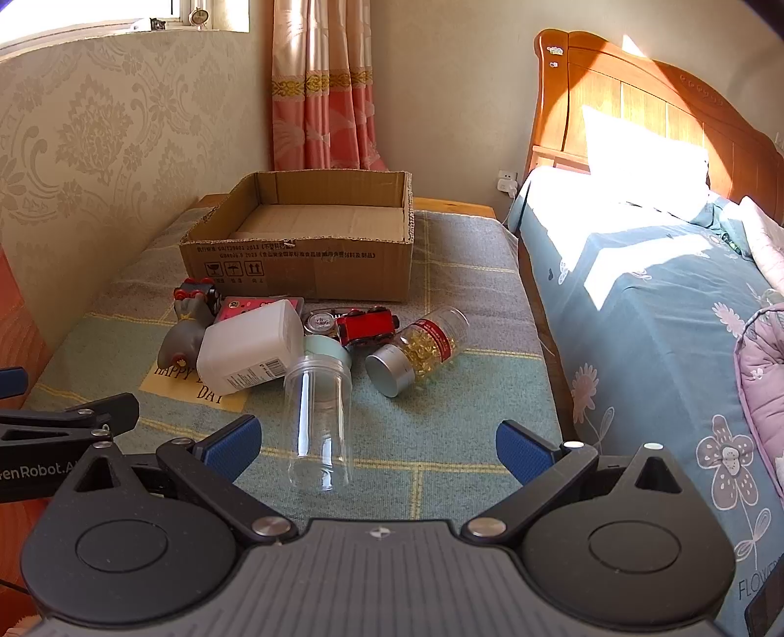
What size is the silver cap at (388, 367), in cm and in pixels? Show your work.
Actual span: about 3.7 cm
Edges: (377, 350), (402, 390)
Span in pixels = sqrt((402 - 377)^2 + (390 - 350)^2) = 47 px
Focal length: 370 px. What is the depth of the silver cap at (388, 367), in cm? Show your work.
Distance = focal length * actual span / span in pixels = 370 * 3.7 / 47 = 29.1 cm
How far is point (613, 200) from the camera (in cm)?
103.2
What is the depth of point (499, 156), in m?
1.415
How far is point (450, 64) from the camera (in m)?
1.152
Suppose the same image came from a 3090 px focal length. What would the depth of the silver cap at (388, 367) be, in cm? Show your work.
Distance = focal length * actual span / span in pixels = 3090 * 3.7 / 47 = 243.3 cm
